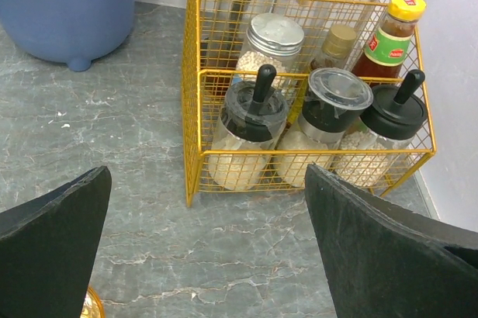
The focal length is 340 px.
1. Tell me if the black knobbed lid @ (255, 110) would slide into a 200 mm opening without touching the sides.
yes
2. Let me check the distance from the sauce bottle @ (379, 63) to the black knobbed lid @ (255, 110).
about 163 mm
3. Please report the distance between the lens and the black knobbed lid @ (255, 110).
about 311 mm
